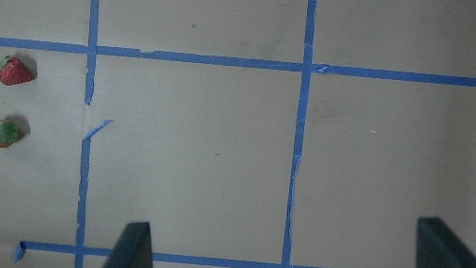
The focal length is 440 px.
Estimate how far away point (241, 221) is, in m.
0.508
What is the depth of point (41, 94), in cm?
49.7
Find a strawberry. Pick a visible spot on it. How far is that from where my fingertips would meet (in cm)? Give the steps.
Where the fingertips would meet: at (281, 230), depth: about 16.0 cm
Strawberry: at (12, 71), depth: about 46.7 cm
Ahead = object depth - fingertip depth = 46.7 - 16.0 = 30.7 cm
Right of the fingertips: about -26.5 cm
Down from the fingertips: about -5.9 cm
Total distance = sqrt(ahead^2 + right^2 + down^2) = sqrt(30.7^2 + (-26.5)^2 + (-5.9)^2) = 41.0 cm
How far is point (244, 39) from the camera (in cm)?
49.0
